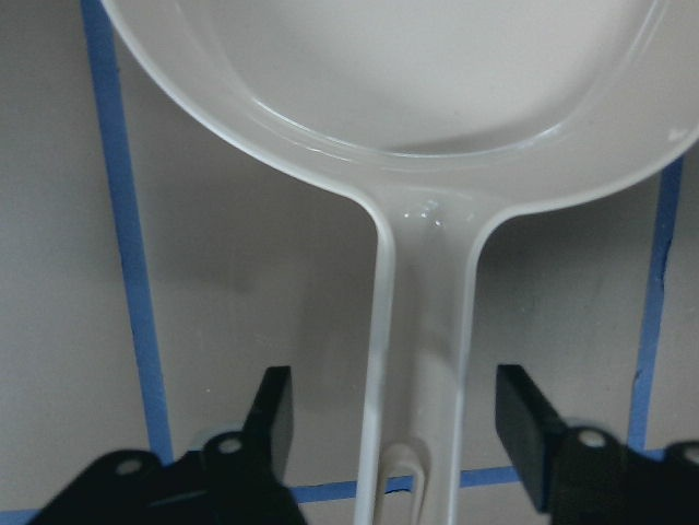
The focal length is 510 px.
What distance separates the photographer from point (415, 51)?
7.96 inches

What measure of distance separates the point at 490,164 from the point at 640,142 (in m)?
0.056

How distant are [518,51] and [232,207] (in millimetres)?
133

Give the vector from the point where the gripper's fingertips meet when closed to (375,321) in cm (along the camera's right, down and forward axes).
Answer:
(-0.6, -1.9, 1.0)

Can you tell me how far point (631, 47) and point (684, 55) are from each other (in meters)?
0.020

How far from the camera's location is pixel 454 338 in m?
0.175

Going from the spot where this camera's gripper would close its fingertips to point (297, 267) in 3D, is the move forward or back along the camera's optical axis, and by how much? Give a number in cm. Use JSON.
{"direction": "forward", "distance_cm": 6.4}

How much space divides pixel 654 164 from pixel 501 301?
85mm

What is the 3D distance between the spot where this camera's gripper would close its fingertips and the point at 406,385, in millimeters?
16

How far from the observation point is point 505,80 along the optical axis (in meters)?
0.209

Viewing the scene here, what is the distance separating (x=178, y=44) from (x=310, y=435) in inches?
6.98

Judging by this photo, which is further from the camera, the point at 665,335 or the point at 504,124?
the point at 665,335

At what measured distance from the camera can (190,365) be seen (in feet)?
0.750

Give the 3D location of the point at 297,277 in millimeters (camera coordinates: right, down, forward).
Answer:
(-27, 7, 224)

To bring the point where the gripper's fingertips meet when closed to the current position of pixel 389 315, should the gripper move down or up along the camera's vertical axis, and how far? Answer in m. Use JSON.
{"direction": "up", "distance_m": 0.021}

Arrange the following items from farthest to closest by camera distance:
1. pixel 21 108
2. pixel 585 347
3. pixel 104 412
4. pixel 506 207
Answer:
pixel 585 347, pixel 104 412, pixel 21 108, pixel 506 207

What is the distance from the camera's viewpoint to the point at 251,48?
19.4cm

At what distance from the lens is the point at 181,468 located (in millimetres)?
107

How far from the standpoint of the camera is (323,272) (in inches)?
8.85

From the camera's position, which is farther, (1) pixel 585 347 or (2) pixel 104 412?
(1) pixel 585 347

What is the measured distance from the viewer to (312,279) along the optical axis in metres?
0.225

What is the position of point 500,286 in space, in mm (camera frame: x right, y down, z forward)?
(66, 11, 237)

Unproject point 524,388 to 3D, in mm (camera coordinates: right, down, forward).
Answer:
(43, 33, 131)

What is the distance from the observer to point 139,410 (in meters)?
0.231

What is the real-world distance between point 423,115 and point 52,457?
224 mm

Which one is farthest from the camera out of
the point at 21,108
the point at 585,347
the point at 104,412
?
the point at 585,347

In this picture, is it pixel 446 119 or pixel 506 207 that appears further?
pixel 446 119
